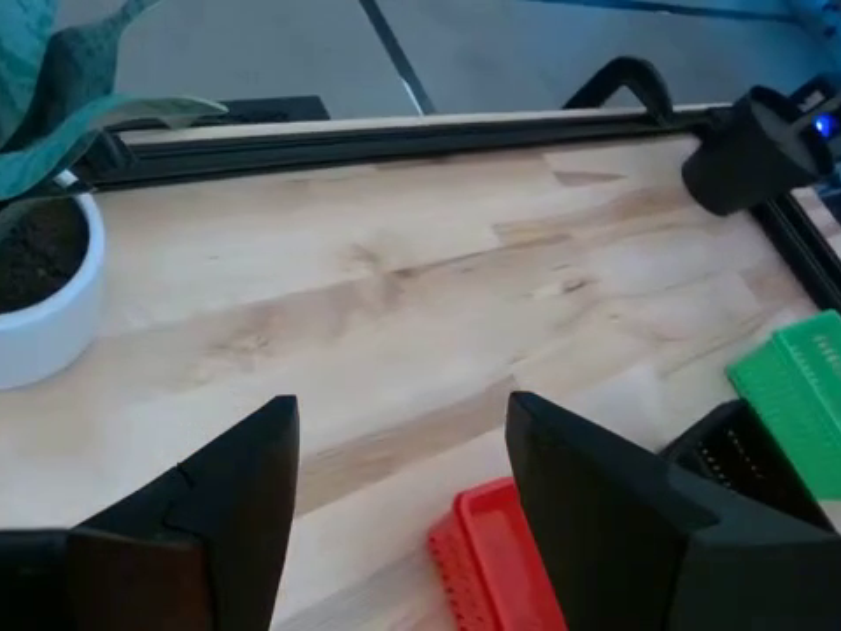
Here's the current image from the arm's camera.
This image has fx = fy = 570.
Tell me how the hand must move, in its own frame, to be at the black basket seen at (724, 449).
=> Right by 0.274 m, then down by 0.182 m, then forward by 0.274 m
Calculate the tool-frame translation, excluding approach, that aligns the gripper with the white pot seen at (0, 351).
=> Left by 0.163 m, then down by 0.041 m
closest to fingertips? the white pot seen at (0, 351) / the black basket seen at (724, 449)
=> The white pot
